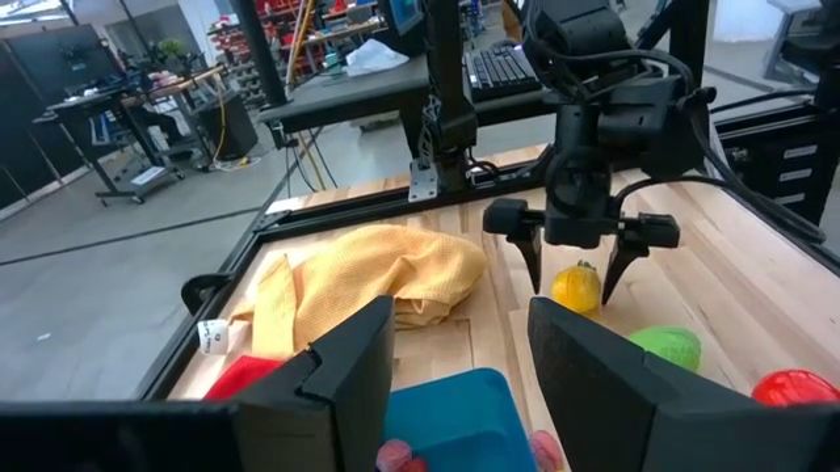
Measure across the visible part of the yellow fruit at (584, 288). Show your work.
True span ~ 6.0 cm
Edges: (557, 275), (600, 296)
Span in the image = sqrt((600 - 557)**2 + (296 - 275)**2) = 48 px
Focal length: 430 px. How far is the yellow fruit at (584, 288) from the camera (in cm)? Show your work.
Distance from the camera = focal length * true span / span in the image = 430 * 6.0 / 48 = 53.8 cm
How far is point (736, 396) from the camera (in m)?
0.060
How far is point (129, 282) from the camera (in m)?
3.115
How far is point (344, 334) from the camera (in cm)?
8.1
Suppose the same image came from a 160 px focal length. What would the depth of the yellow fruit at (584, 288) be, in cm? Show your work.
Distance from the camera = focal length * true span / span in the image = 160 * 6.0 / 48 = 20.0 cm
